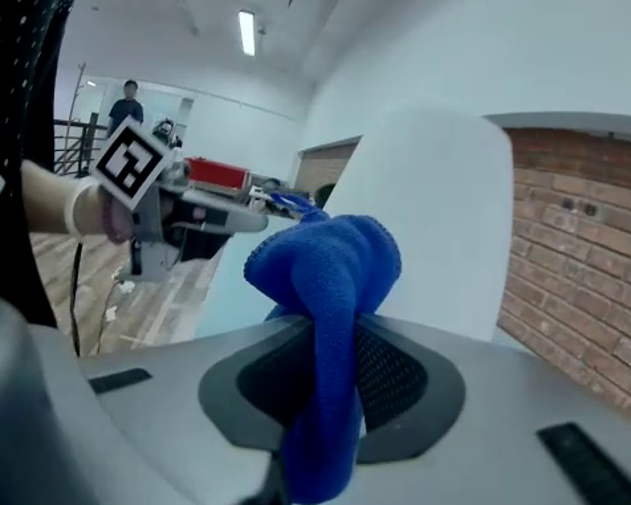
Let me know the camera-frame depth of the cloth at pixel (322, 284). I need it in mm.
about 96 millimetres

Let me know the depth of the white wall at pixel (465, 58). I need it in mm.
about 461 millimetres

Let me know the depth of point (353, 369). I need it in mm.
about 97 millimetres

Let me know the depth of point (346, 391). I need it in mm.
about 97 millimetres

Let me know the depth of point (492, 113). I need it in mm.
about 418 millimetres

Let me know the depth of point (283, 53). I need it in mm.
about 2659 millimetres

